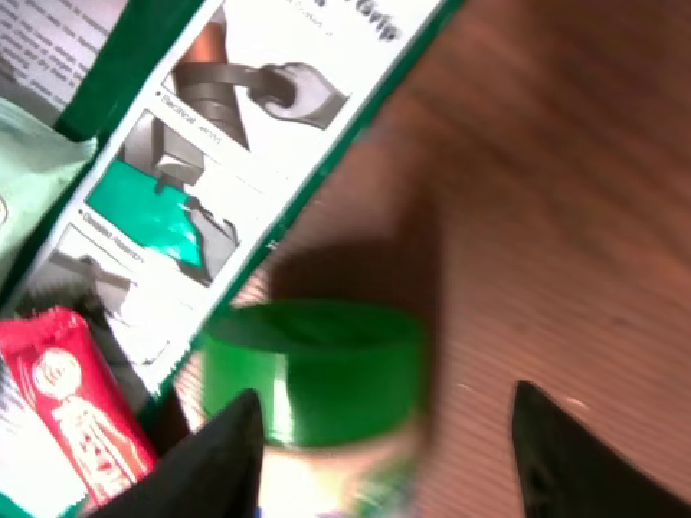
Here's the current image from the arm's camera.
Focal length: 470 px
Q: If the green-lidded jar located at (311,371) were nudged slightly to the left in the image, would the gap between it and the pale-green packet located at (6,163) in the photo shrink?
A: Yes
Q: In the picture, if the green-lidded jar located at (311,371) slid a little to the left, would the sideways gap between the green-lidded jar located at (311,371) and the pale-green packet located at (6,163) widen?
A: No
